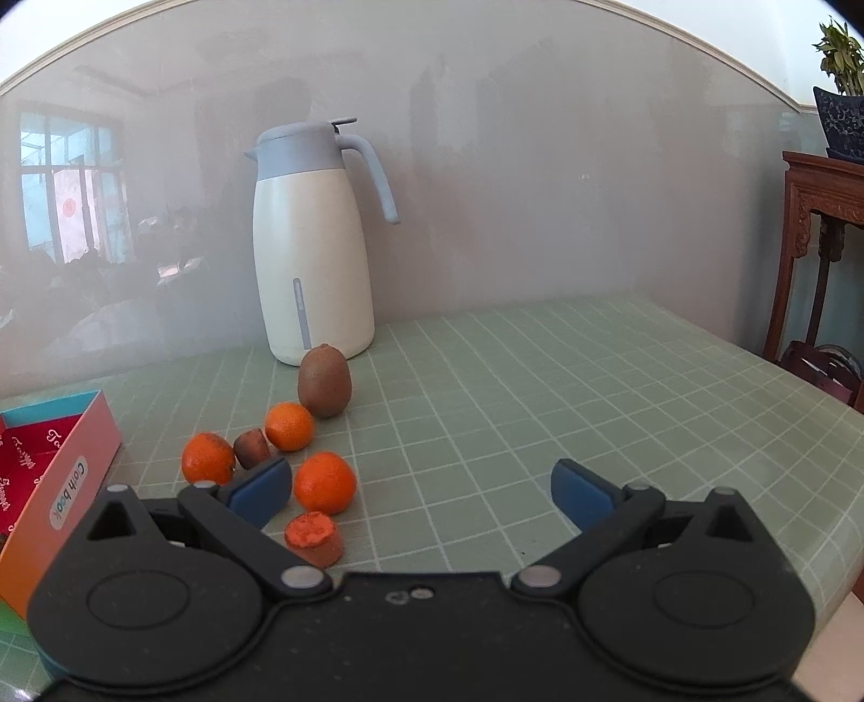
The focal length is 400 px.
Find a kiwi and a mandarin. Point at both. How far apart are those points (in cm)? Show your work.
Kiwi: at (324, 380), depth ≈ 31.5 cm
Mandarin: at (324, 482), depth ≈ 22.4 cm
Difference across the image ≈ 6.0 cm
Depth difference = 31.5 - 22.4 = 9.1 cm
Straight-line distance = √(difference across the image² + depth difference²) = √(6.0² + 9.1²) = 10.9 cm
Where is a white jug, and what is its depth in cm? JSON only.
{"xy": [314, 243], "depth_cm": 38.1}
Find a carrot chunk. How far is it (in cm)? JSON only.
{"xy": [314, 538], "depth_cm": 19.1}
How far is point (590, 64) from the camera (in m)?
0.466
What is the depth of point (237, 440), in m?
0.265
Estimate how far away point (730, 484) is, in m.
0.209
